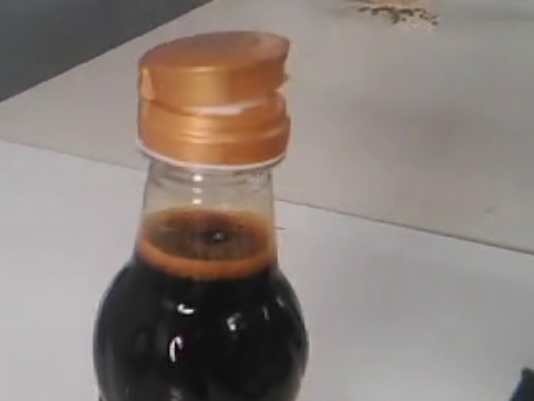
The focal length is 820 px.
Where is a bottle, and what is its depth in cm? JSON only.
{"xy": [198, 336], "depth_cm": 22.1}
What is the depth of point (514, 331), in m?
0.530
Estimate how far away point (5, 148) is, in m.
0.786
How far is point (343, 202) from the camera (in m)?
0.698
